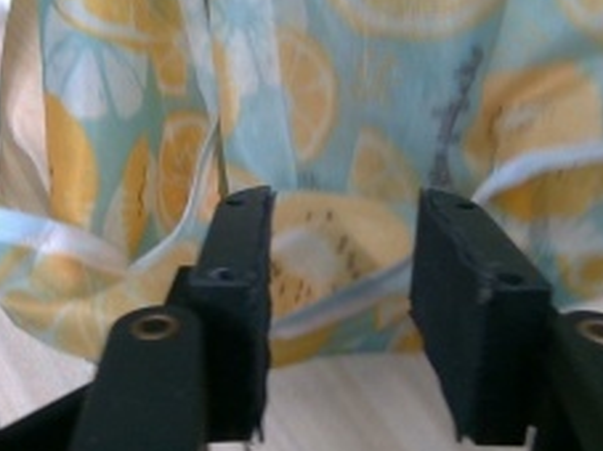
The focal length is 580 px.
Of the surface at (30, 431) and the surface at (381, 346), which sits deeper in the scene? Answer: the surface at (381, 346)
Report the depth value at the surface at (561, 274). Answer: 15.0 centimeters
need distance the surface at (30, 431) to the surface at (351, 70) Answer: 9.9 centimeters
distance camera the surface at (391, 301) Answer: 13.1 centimeters
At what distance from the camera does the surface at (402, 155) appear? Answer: 13.5 centimeters
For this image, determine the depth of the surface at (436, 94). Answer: 13.8 centimeters
